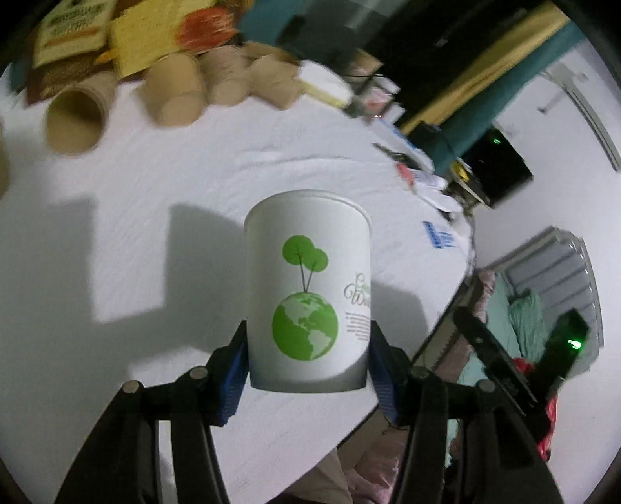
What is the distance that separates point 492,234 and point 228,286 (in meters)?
2.35

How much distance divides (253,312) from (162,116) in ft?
0.77

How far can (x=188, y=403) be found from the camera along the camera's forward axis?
55mm

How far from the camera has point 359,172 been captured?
35.2 cm

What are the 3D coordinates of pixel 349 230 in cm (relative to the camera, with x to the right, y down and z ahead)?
(1.6, -0.9, 10.0)

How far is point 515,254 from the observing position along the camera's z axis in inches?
62.69

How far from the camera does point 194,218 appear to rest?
0.17 meters

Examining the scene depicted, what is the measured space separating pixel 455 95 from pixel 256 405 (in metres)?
1.17

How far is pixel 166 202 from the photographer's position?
0.545 feet

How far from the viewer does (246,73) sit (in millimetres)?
258

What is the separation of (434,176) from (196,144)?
0.51 meters

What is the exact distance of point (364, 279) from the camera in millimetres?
101

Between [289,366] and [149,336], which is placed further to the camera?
[149,336]

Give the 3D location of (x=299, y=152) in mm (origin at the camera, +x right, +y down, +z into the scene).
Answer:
(-14, -130, 296)

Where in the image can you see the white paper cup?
[307,294]

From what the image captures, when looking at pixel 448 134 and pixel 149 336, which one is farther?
pixel 448 134

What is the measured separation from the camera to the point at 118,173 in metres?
0.15

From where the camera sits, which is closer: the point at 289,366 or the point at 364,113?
the point at 289,366

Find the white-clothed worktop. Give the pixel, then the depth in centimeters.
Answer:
(161, 184), 17.0 centimeters
